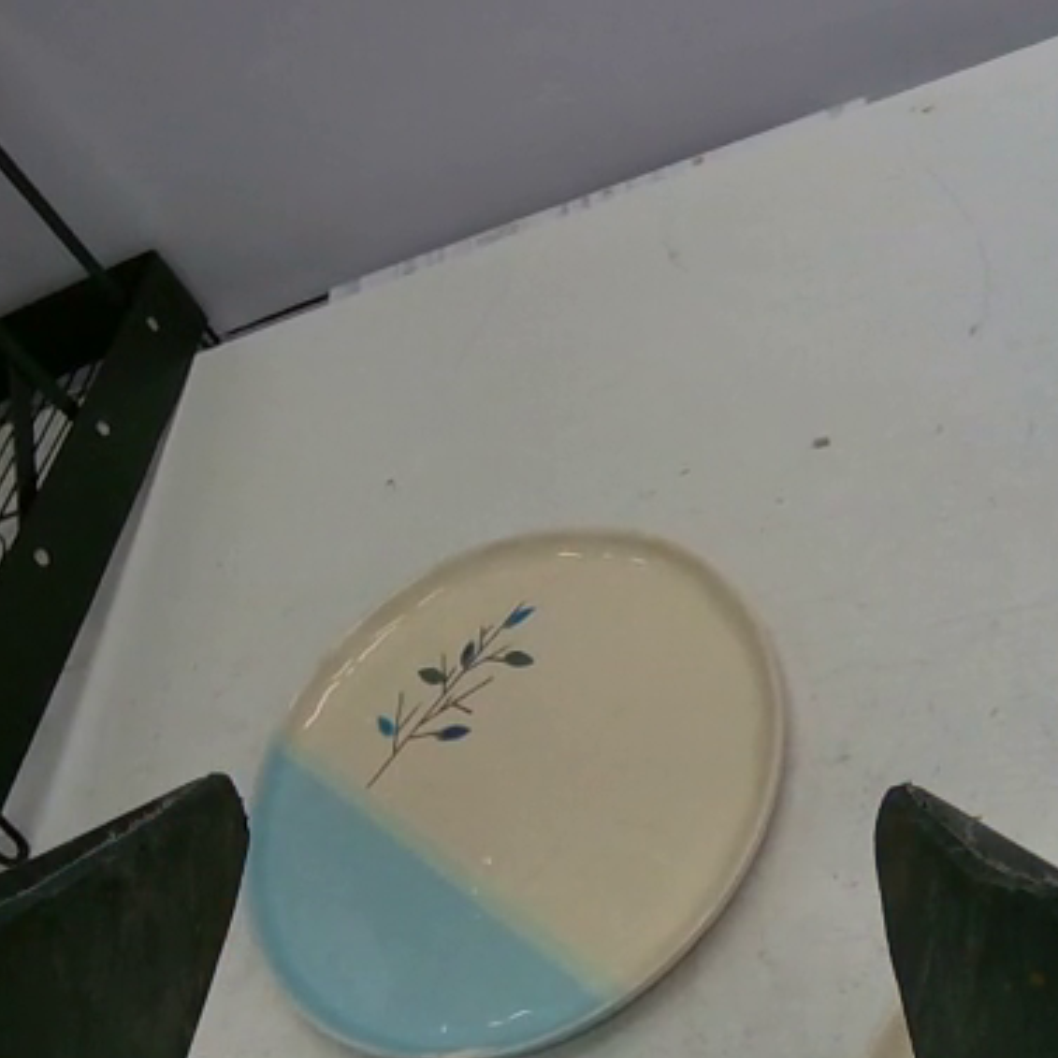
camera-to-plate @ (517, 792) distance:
382 mm
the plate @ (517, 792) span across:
204 mm
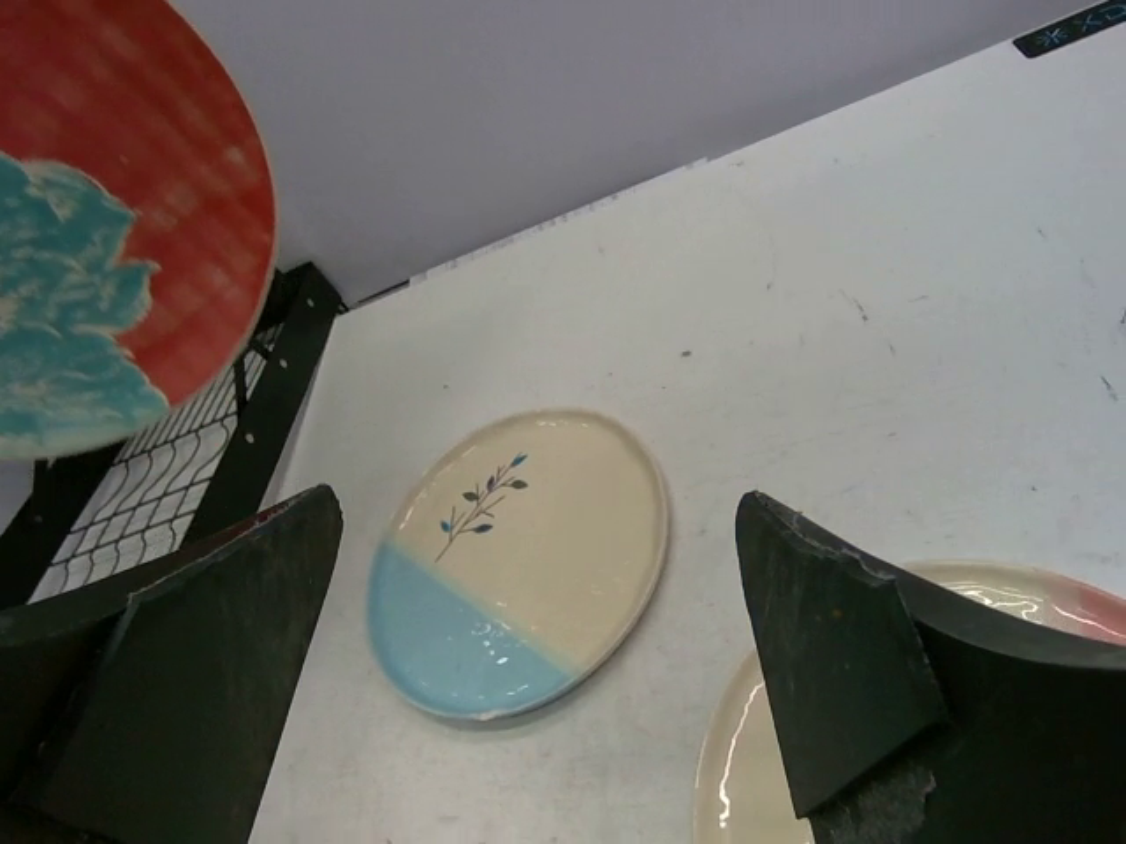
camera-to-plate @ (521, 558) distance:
418 mm
